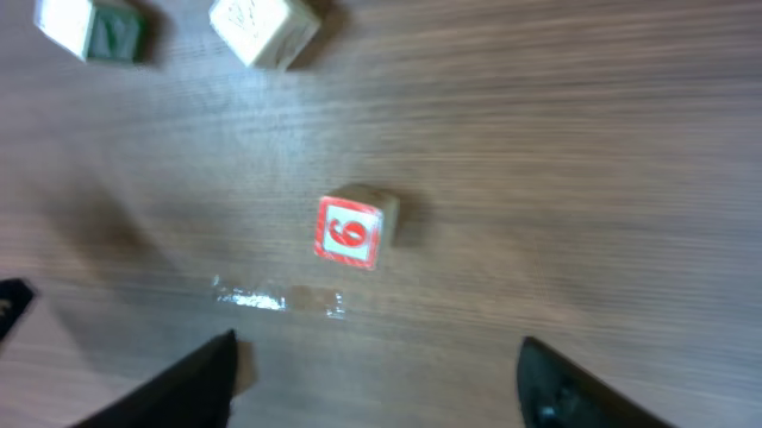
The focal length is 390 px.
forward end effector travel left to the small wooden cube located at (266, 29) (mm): 119
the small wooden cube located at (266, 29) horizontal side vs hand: left
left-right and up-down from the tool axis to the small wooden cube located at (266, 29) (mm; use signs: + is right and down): [-51, -75]
